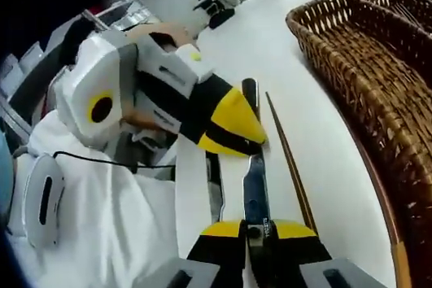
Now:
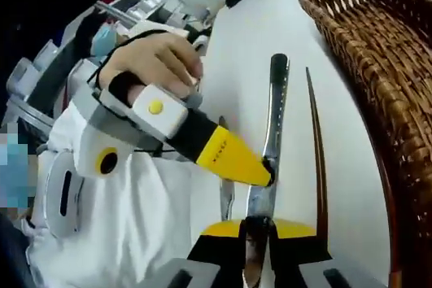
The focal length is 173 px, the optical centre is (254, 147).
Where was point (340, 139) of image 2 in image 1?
[324, 137]
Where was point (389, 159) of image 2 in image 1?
[369, 148]
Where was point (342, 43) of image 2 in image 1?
[326, 55]
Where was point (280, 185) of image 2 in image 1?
[272, 184]
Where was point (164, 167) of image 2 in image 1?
[145, 183]
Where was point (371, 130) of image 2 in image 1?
[351, 127]
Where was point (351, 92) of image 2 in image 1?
[330, 98]
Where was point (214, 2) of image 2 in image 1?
[192, 24]
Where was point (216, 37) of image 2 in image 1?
hidden
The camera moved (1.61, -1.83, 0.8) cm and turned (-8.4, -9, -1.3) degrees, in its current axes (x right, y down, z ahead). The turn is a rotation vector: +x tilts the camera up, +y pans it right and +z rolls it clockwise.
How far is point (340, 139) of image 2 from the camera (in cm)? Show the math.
Same point in image 1: (324, 137)
Lens distortion: too large to triangulate
Estimated depth ≈ 10.6 cm
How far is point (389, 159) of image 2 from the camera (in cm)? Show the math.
Same point in image 1: (369, 148)
Lens distortion: too large to triangulate
Estimated depth ≈ 7.9 cm
